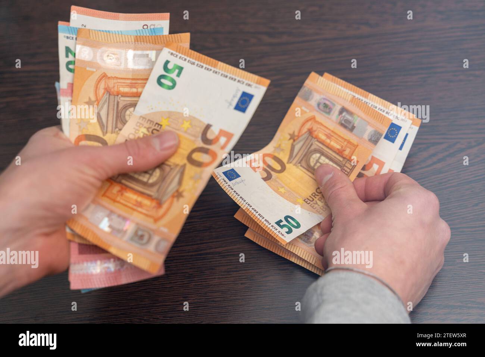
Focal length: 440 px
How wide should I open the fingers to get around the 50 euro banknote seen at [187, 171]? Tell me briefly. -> Around 0.067m across.
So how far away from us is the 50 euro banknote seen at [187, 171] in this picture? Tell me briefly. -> It's roughly 0.297m from the lens.
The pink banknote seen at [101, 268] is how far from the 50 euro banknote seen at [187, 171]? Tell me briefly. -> approx 0.088m
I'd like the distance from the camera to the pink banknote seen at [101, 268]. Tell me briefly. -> The camera is 0.299m from the pink banknote seen at [101, 268].
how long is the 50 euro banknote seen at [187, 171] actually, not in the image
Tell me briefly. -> Roughly 0.148m.
